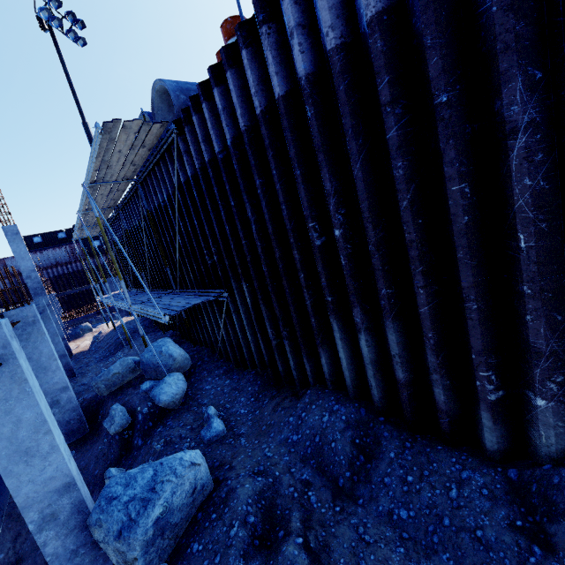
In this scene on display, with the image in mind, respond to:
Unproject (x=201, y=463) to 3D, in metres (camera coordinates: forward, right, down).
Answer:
(4.39, -1.26, 2.82)

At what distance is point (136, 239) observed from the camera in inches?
500

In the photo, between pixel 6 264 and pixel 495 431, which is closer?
pixel 495 431

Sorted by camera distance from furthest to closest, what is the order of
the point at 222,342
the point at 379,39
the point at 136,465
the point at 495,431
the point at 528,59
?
the point at 222,342 → the point at 136,465 → the point at 495,431 → the point at 379,39 → the point at 528,59

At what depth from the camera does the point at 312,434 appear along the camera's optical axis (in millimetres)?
4633

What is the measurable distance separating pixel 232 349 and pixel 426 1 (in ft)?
25.7

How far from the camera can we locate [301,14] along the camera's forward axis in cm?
341

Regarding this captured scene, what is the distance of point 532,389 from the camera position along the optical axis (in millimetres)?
2777

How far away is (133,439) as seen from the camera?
6965 mm

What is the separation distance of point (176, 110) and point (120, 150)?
5.80ft

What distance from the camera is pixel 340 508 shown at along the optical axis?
3.71 metres

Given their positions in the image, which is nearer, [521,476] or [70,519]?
[521,476]

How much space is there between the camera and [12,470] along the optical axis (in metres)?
3.66

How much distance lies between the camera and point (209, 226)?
6906 millimetres

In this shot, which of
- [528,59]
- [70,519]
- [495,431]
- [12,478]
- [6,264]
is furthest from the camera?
[6,264]

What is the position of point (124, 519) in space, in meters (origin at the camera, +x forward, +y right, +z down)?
(3.67, -2.05, 3.08)

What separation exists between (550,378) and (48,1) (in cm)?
2419

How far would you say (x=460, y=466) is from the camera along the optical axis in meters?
3.39

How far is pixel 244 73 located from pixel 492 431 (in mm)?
5974

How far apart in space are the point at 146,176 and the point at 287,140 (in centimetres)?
661

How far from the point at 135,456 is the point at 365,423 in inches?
216

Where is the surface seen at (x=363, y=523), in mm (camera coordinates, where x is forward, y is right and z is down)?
(3424, 979, 2926)

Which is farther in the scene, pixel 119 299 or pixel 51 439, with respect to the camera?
pixel 119 299
